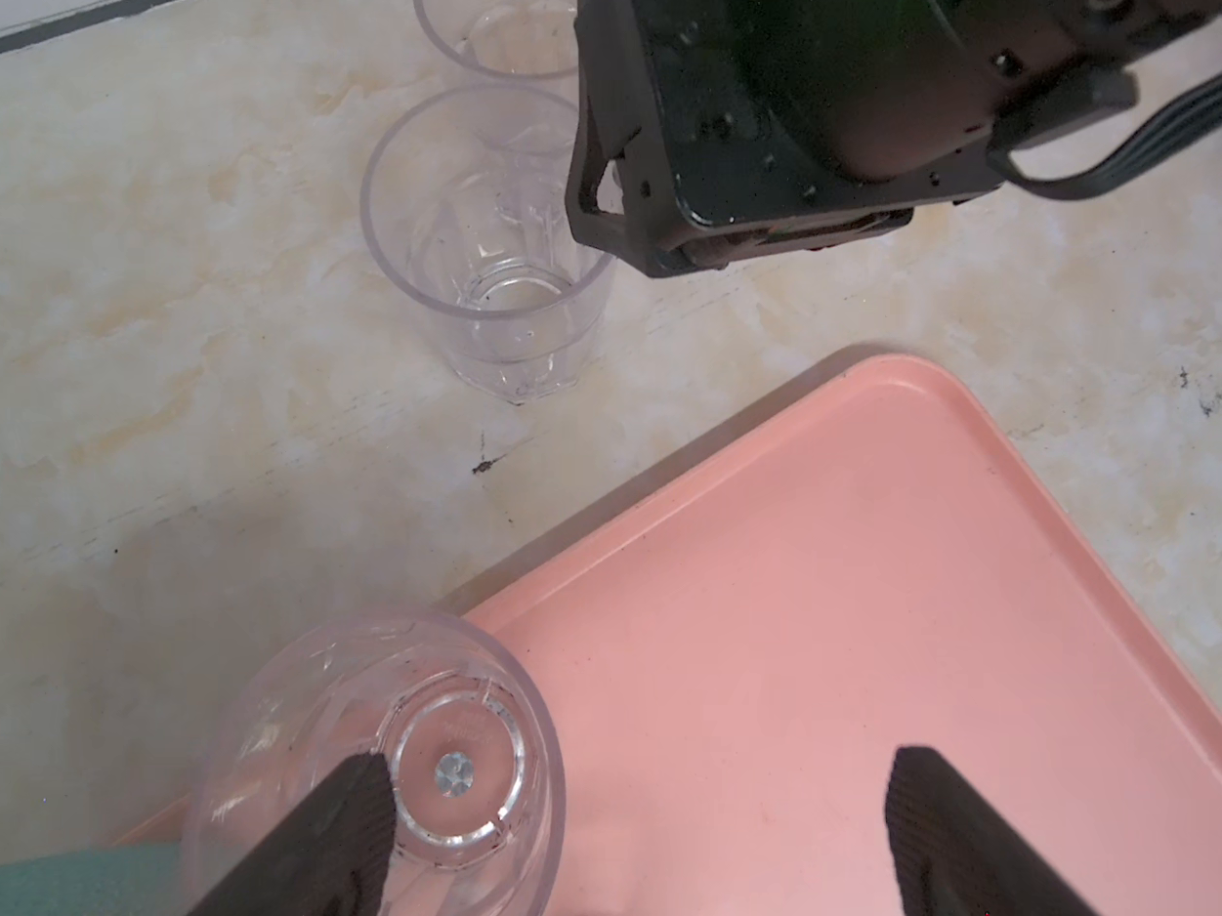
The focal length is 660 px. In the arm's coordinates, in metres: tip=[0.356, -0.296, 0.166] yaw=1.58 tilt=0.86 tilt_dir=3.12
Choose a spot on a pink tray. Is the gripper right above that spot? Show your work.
Pink tray: pixel (855, 596)
Where the gripper would land: (615, 743)
Offset right in the picture: about 0.093 m
Offset up in the picture: about 0.047 m
Picture right, in the arm's axes = (cos(yaw), sin(yaw)) = (cos(1.58), sin(1.58)) = (-0.009, 1.000)
Picture up, in the arm's axes = (-sin(yaw), cos(yaw)) = (-1.000, -0.009)
Move = offset right * picture right + offset up * picture up = 0.093 * (-0.009, 1.000) + 0.047 * (-1.000, -0.009) = (-0.048, 0.093) m
Goal = tip + move = (0.356, -0.296) + (-0.048, 0.093) = (0.308, -0.203) m
Distance to move = sqrt((-0.048)^2 + 0.093^2) = 0.105 m
Lined up (within 0.02 m)? 0.105 >= 0.02, so no
